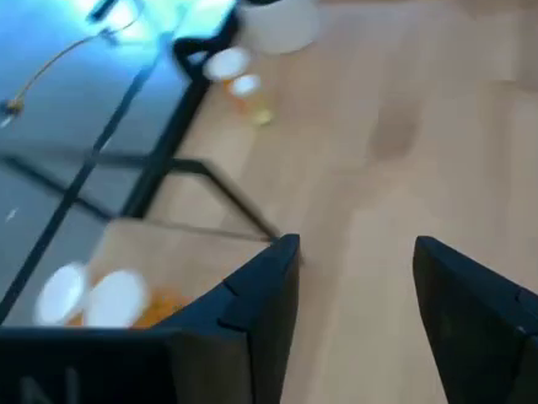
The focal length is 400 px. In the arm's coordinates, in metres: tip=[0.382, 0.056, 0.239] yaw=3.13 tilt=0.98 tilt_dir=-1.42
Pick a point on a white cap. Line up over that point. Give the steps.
White cap: at (118, 300)
Where the gripper would land: (409, 388)
Gap right in the image ≈ -0.192 m
Gap up in the image ≈ 0.047 m
Image right, in the arm's axes = (cos(yaw), sin(yaw)) = (cos(3.13), sin(3.13)) = (-1.000, 0.012)
Image up, in the arm's axes = (-sin(yaw), cos(yaw)) = (-0.012, -1.000)
Move = gap right × image right + gap up × image up = -0.192 × (-1.000, 0.012) + 0.047 × (-0.012, -1.000) = (0.191, -0.049) m
New position = tip + move = (0.382, 0.056) + (0.191, -0.049) = (0.573, 0.007) m
Length of the move = √(0.191² + (-0.049)²) = 0.197 m
Lined up before moving (within 0.02 m)? 0.197 ≥ 0.02, so no
